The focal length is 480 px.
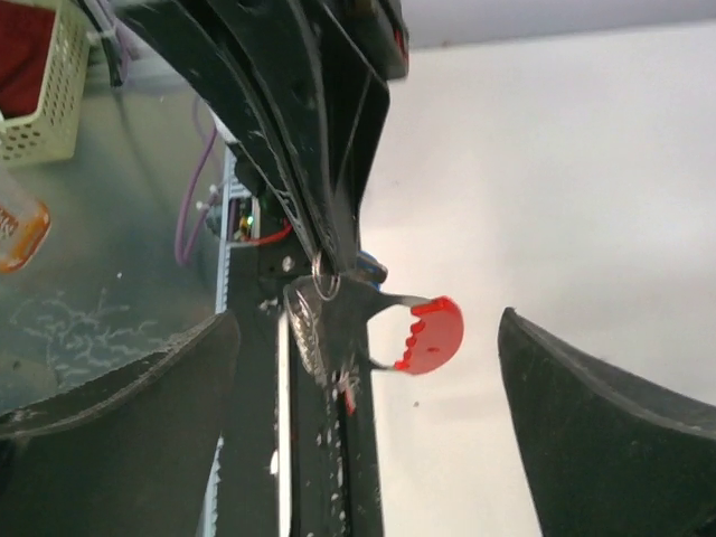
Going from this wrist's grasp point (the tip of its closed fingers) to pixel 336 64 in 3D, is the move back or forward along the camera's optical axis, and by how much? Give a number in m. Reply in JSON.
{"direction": "forward", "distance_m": 0.026}

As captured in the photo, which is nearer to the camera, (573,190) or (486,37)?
(573,190)

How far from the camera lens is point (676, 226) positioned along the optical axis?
539mm

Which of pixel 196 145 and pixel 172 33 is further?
pixel 196 145

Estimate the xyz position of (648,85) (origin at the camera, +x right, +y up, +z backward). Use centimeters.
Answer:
(39.3, 24.8, -63.5)

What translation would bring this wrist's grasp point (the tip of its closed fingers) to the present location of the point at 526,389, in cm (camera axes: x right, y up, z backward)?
(4.0, -1.4, 2.7)

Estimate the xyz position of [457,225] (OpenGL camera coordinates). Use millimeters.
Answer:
(116, 51, -564)

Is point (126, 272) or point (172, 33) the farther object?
point (126, 272)

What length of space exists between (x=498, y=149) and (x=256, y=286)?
1.131 feet

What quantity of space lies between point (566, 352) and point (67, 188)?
679 mm

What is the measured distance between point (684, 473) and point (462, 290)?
47.2cm

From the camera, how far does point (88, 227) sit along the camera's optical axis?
597 millimetres

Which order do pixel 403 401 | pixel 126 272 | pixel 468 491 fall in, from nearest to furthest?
1. pixel 468 491
2. pixel 403 401
3. pixel 126 272

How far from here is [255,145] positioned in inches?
6.61

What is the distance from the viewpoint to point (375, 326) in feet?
1.700

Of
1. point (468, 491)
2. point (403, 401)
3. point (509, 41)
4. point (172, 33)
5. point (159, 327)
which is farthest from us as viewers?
point (509, 41)

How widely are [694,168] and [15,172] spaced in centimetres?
86.7

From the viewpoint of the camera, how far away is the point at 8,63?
66.9cm

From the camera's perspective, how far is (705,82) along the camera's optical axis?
2.066 feet

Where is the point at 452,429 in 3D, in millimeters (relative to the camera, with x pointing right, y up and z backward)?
(92, -156, -464)

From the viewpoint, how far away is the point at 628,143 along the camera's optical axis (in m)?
0.595

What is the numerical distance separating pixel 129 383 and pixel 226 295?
462 millimetres

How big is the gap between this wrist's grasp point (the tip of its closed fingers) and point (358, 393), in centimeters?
35.7

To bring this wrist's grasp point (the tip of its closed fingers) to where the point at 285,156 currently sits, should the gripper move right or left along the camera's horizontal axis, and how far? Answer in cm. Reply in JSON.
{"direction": "left", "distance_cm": 2.8}

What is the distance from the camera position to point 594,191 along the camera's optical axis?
0.568 meters

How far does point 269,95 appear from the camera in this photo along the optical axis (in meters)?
0.152

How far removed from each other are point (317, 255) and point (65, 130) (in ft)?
1.971
